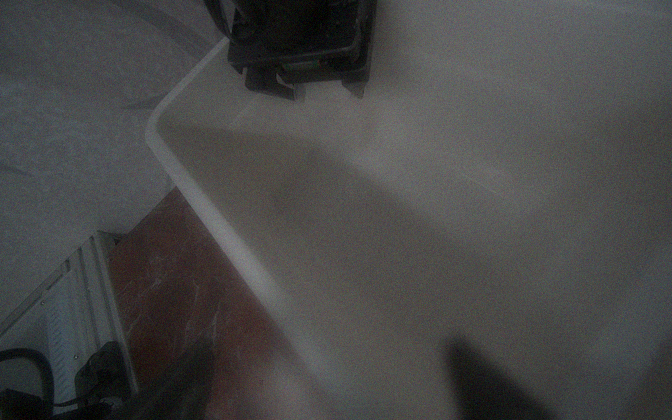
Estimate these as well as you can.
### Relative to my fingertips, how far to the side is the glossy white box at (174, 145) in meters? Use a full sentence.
Seen from the wrist camera, the glossy white box at (174, 145) is offset from the fingertips by 0.133 m to the left.

